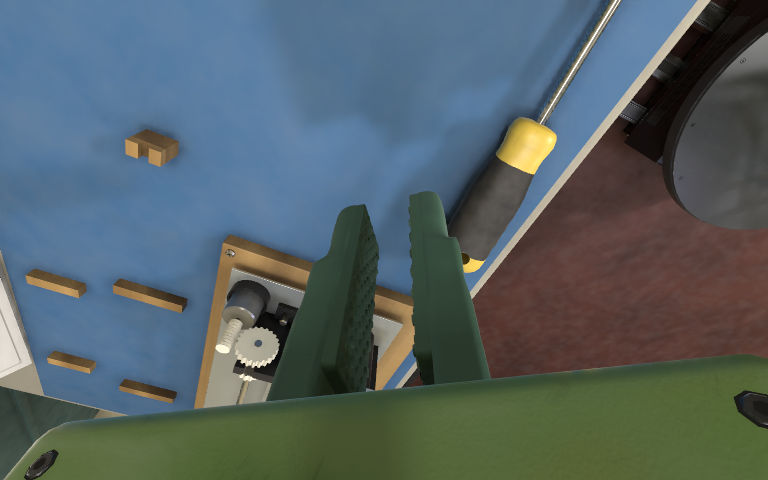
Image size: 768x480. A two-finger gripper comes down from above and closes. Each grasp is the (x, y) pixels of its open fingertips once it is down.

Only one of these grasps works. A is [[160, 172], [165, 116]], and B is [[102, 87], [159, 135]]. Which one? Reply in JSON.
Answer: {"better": "A", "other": "finger_hits_object"}

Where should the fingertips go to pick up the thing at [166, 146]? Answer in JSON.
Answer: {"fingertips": [[134, 118], [183, 166]]}

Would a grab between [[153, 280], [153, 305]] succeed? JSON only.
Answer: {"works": true}

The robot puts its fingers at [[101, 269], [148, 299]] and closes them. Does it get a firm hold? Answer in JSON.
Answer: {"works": false, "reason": "slips"}

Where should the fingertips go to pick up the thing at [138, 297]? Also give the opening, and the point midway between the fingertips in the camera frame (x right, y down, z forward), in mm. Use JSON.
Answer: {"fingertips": [[137, 268], [165, 315]], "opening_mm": 56, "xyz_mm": [-199, 46, 294]}

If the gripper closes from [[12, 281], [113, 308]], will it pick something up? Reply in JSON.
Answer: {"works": false, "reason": "misses"}

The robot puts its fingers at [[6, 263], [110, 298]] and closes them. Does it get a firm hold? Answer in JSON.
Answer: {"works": true}

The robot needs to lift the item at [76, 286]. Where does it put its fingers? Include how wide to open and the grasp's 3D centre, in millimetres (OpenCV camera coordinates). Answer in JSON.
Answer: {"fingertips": [[18, 266], [99, 295]], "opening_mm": 63, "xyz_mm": [-276, 35, 292]}

